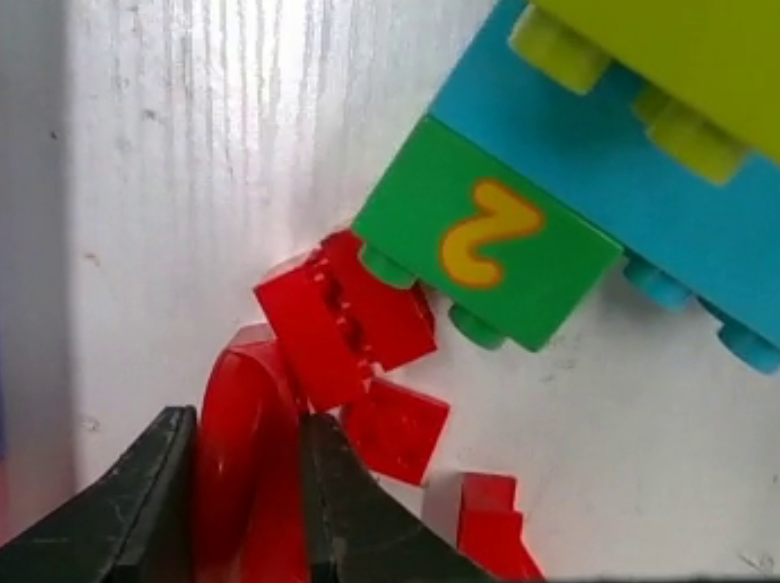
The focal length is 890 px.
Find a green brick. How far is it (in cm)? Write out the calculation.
Position in the image: (514, 270)
Edge pixels: (380, 179), (573, 309)
Apparent size = √((573 - 380)² + (309 - 179)²) = 233 px
Actual size ≈ 3.1 cm
Depth = focal length · actual size / apparent size = 890 · 3.1 / 233 = 11.8 cm
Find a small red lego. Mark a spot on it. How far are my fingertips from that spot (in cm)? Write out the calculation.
Where the fingertips would meet: pixel (247, 430), depth ≈ 14.9 cm
Small red lego: pixel (394, 423), depth ≈ 15.3 cm
Ahead = object depth - fingertip depth = 15.3 - 14.9 = 0.4 cm
Right of the fingertips ≈ 2.5 cm
Down from the fingertips ≈ -0.1 cm
Distance = √(ahead² + right² + down²) = √(0.4² + 2.5² + (-0.1)²) = 2.5 cm
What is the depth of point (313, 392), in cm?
14.7
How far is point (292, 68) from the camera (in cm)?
14.6
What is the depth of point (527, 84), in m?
0.107
